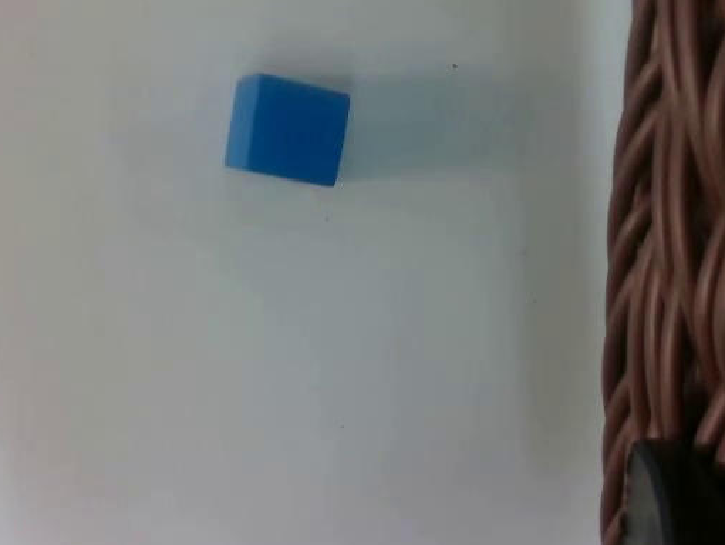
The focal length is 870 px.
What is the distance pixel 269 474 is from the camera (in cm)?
29.9

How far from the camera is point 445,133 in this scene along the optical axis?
312 millimetres

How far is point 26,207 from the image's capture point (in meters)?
0.26

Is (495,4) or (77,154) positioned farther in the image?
(495,4)

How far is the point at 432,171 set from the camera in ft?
1.02

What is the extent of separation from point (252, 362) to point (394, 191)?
0.08m

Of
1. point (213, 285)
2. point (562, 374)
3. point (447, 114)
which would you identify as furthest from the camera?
point (562, 374)

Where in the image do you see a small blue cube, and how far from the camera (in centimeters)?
(289, 131), 26.1 centimeters

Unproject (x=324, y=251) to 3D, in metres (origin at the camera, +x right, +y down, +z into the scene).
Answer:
(-0.013, -0.007, 0.299)

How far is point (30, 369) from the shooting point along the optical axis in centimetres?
26.9

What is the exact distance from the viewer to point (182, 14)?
276 millimetres

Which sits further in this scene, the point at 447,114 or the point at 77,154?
the point at 447,114

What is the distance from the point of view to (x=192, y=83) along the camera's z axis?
278 mm

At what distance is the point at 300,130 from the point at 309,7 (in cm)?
5.3

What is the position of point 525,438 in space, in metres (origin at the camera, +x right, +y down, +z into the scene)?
(0.062, 0.064, 0.334)

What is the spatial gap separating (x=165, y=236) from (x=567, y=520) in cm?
19.1

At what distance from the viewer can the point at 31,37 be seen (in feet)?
0.85

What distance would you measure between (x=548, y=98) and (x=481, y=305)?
8.1 centimetres
